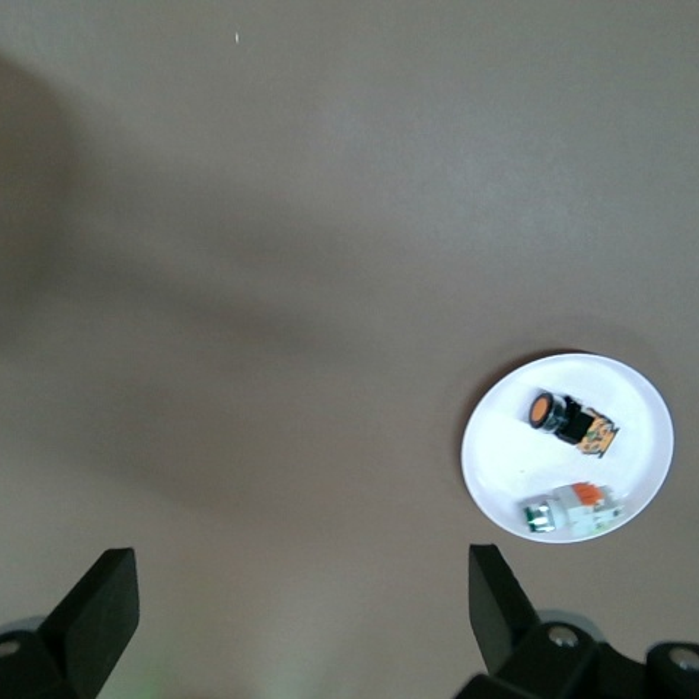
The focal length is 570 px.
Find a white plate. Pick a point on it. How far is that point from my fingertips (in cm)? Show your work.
Where the fingertips would meet: at (302, 556), depth ≈ 16.4 cm
White plate: at (516, 465), depth ≈ 52.3 cm
Forward = object depth - fingertip depth = 52.3 - 16.4 = 35.9 cm
Right of the fingertips ≈ 17.5 cm
Down from the fingertips ≈ 4.6 cm
Distance = √(forward² + right² + down²) = √(35.9² + 17.5² + 4.6²) = 40.2 cm
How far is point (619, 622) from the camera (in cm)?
56.4
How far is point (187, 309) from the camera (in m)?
0.504
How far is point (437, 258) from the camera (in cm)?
48.0
